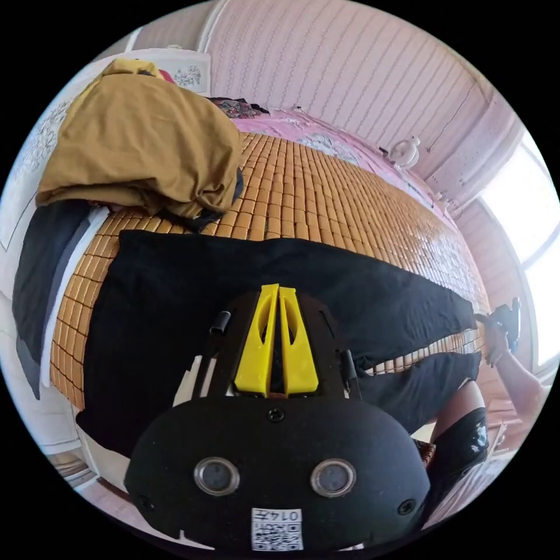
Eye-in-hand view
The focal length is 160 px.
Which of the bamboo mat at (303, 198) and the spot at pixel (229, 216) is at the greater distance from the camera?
the bamboo mat at (303, 198)
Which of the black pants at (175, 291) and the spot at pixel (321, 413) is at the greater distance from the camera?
the black pants at (175, 291)
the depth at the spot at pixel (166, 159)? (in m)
~0.143 m
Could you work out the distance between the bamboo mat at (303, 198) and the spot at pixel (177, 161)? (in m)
~0.243 m
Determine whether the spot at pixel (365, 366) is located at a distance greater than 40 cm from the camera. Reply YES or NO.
NO
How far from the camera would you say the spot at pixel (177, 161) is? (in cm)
~16.0 cm
